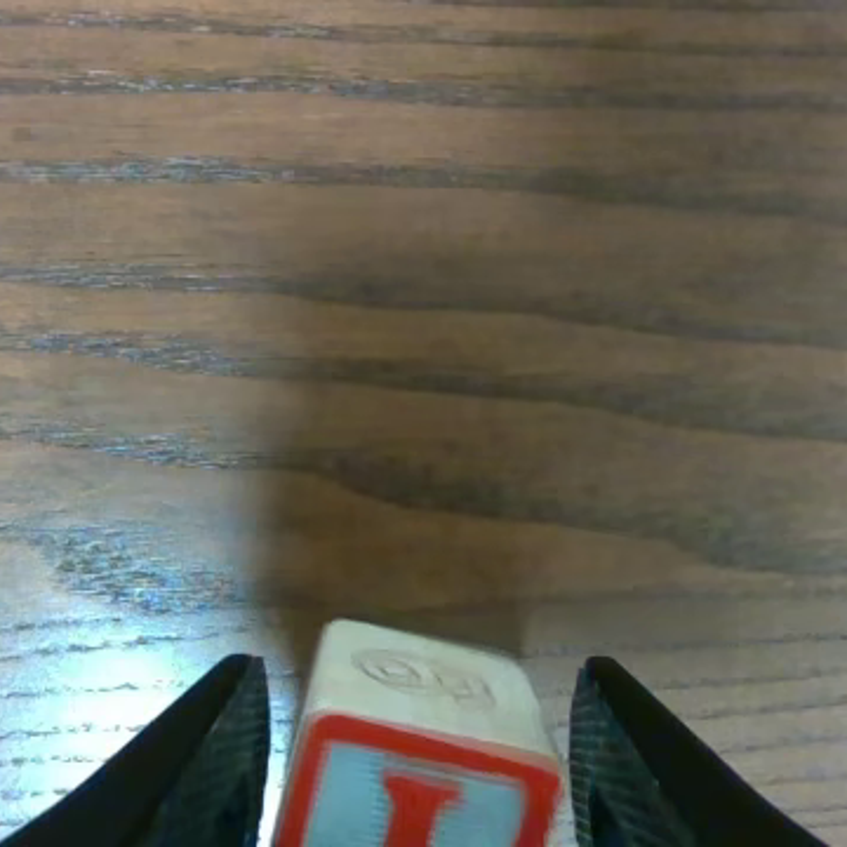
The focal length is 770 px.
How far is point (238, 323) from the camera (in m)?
0.109
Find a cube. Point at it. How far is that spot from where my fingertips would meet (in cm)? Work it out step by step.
Where the fingertips would meet: pixel (405, 695), depth ≈ 9.5 cm
Cube: pixel (424, 756), depth ≈ 8.4 cm
Ahead = object depth - fingertip depth = 8.4 - 9.5 = -1.1 cm
Right of the fingertips ≈ 0.2 cm
Down from the fingertips ≈ 0.3 cm
Straight-line distance = sqrt(ahead^2 + right^2 + down^2) = sqrt((-1.1)^2 + 0.2^2 + 0.3^2) = 1.2 cm
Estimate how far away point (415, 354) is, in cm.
11.1
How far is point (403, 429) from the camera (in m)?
0.111
